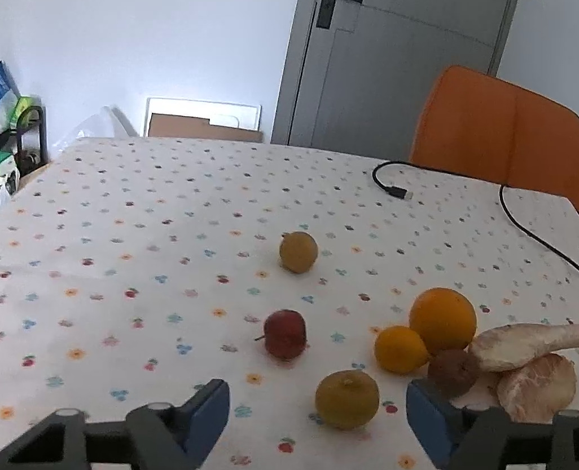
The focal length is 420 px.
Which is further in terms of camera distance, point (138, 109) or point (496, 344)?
point (138, 109)

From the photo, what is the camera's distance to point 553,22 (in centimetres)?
117.2

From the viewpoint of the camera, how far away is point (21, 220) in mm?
272

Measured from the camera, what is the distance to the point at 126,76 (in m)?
1.492

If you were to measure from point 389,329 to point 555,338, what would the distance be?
0.098 meters

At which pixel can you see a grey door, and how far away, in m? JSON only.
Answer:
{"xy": [409, 25], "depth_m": 1.458}

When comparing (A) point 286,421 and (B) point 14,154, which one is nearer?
(A) point 286,421

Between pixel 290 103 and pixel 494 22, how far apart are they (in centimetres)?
93.2

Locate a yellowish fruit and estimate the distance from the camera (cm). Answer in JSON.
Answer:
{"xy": [298, 251], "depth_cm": 26.2}

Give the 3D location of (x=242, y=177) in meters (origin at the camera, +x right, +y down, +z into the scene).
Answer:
(-0.044, -0.054, 0.393)

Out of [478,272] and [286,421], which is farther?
[478,272]

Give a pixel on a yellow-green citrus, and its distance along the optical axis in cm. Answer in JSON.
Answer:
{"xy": [347, 399], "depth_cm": 15.9}

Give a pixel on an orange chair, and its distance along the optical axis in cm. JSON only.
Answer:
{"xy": [511, 137], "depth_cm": 71.7}

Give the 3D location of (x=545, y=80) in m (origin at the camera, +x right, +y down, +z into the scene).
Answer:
(0.898, -0.590, 1.240)

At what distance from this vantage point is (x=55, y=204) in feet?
0.980

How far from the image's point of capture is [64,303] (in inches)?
8.09

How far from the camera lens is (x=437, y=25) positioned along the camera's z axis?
1457mm

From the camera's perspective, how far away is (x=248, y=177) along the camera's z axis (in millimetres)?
392

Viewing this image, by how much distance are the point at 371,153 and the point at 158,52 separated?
3.115ft

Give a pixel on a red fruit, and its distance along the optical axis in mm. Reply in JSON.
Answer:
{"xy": [285, 335], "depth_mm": 193}

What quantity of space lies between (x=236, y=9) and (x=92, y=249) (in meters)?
1.450

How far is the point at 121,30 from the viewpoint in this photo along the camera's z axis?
1400 millimetres

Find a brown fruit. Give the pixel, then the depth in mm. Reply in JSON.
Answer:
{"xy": [455, 371], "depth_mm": 182}
